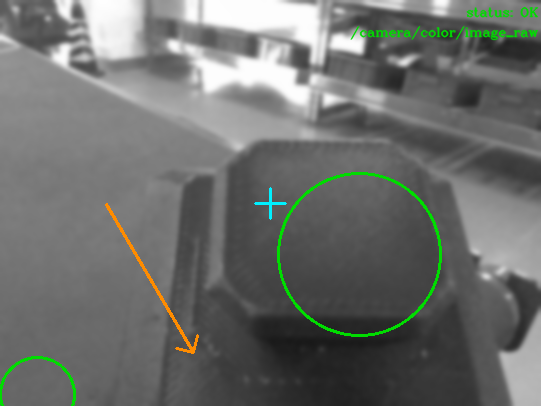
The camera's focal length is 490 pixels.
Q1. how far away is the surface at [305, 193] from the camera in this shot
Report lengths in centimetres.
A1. 6.6 cm.

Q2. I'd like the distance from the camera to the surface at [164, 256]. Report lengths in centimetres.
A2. 6.8 cm.

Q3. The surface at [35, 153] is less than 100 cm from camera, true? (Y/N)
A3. Y.

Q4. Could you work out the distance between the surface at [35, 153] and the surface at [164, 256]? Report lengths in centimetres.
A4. 73.8 cm.

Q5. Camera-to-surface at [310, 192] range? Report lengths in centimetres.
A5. 6.6 cm.

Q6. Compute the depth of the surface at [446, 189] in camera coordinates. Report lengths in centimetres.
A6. 8.2 cm.

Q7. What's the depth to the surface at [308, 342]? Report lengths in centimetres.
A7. 6.1 cm.

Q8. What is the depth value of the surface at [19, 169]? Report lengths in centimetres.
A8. 66.6 cm.

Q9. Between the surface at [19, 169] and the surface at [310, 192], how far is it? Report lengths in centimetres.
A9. 69.6 cm.

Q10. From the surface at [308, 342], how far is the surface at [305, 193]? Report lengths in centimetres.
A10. 1.9 cm.

